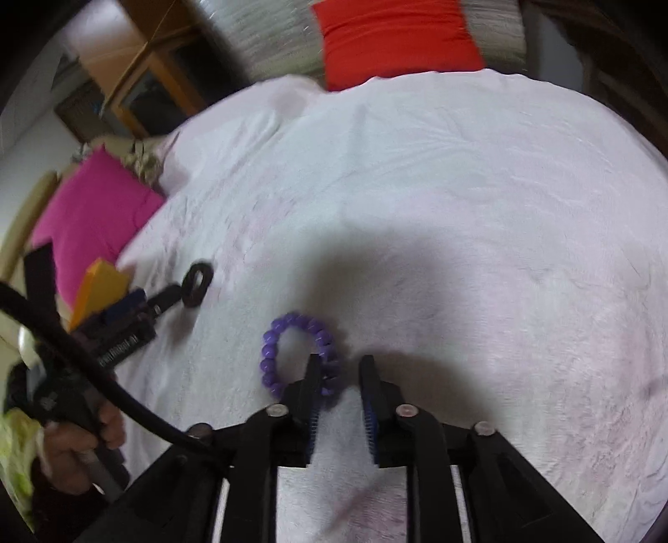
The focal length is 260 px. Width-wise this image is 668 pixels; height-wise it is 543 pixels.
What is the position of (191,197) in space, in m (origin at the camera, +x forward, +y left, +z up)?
(0.363, 0.249, 0.164)

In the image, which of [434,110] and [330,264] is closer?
[330,264]

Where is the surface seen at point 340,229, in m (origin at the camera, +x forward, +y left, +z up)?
(0.177, -0.002, 0.045)

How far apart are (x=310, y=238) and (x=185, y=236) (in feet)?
0.668

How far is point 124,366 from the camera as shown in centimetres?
22.5

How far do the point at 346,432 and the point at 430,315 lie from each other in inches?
2.95

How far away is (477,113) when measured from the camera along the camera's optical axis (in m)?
0.204

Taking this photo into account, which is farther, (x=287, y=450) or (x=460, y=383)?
(x=460, y=383)

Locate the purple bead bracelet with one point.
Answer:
(292, 334)

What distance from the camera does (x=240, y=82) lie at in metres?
0.687

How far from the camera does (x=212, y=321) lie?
19.1 cm

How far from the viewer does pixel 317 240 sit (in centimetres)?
18.0

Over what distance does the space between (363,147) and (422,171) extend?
0.263ft

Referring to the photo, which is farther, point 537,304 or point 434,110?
point 434,110

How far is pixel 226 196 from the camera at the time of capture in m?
0.288

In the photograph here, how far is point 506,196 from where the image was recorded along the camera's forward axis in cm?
14.3

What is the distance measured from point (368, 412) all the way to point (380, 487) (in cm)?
5.2

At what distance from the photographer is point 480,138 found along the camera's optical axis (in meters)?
0.180
